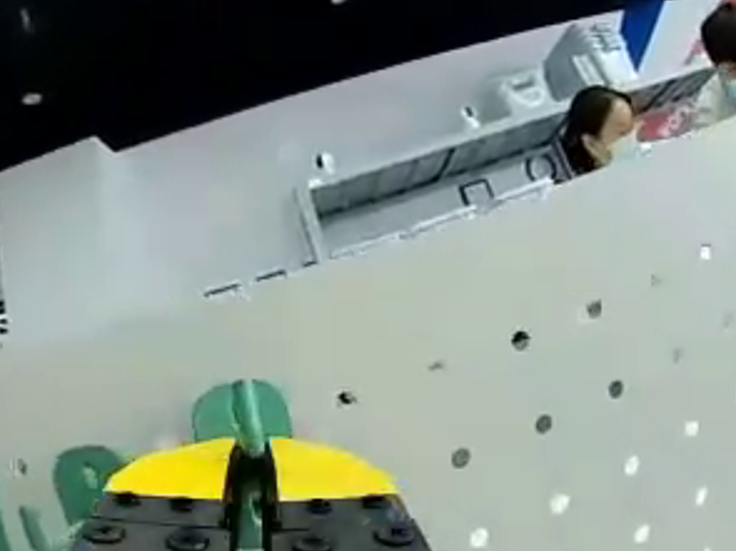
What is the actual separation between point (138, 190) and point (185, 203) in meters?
0.299

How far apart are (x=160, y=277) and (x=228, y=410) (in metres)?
2.695

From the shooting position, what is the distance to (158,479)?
0.084m

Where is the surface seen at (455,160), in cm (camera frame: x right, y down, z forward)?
(44.2, -54.7, 254.8)

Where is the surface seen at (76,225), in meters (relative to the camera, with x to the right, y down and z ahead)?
(-1.512, -0.233, 2.456)

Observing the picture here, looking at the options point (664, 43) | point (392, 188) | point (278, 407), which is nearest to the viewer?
point (278, 407)

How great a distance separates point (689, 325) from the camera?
6.02 inches

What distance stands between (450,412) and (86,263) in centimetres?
269.5

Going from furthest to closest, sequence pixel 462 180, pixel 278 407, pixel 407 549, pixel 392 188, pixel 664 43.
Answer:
pixel 664 43, pixel 462 180, pixel 392 188, pixel 278 407, pixel 407 549

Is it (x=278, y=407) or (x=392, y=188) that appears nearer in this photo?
(x=278, y=407)

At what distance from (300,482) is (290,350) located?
2.19 inches

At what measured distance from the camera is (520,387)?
146 mm

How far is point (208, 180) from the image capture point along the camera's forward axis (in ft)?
8.990

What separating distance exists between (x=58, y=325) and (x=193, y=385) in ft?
8.772

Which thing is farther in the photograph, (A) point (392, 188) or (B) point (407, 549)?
(A) point (392, 188)

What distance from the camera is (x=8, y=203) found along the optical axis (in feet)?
8.067

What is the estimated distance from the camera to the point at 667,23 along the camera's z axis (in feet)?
10.284

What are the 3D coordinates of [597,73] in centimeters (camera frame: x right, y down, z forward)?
(121.0, -94.2, 236.6)

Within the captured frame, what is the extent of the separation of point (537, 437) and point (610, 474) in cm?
3.0

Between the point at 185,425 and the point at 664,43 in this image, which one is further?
the point at 664,43

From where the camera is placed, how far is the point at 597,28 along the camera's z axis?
99.07 inches

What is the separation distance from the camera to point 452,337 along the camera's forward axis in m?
0.147

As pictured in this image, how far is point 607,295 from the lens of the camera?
0.499 ft
